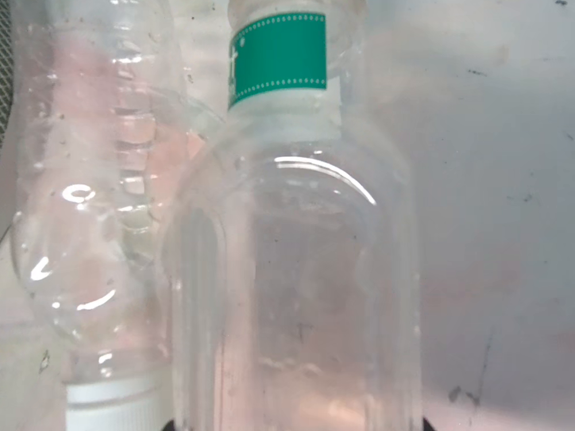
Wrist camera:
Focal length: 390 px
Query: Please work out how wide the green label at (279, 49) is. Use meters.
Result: I'd say 0.025 meters.
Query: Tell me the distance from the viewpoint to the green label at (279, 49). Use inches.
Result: Maybe 3.8 inches.
